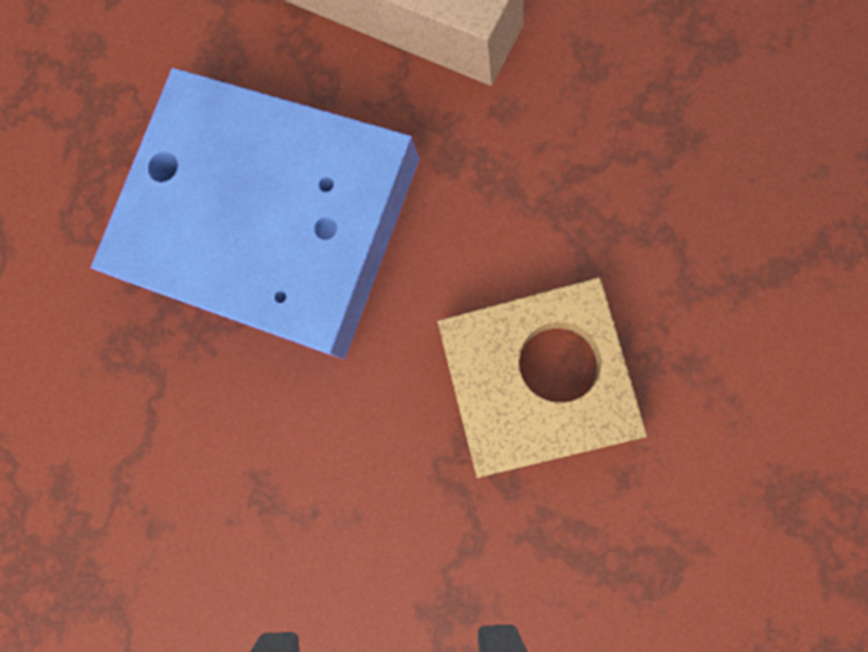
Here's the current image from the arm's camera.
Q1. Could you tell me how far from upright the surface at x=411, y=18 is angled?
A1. 1°.

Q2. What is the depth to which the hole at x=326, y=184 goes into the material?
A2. 0.014m.

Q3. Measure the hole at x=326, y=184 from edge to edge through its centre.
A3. 0.009m.

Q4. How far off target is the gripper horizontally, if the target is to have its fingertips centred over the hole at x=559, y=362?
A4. 0.100m.

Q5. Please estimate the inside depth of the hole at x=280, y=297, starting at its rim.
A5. 0.012m.

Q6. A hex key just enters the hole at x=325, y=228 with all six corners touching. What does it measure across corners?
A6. 0.013m.

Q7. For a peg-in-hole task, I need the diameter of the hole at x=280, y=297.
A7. 0.007m.

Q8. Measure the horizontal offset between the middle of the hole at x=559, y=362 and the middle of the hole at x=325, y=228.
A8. 0.138m.

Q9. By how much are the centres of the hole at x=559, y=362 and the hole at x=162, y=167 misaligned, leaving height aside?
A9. 0.238m.

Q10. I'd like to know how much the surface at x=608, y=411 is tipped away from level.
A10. 0°.

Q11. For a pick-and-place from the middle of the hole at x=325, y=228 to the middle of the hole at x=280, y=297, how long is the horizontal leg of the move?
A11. 0.043m.

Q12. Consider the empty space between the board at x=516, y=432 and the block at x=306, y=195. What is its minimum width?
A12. 0.045m.

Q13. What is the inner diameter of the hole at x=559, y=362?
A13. 0.040m.

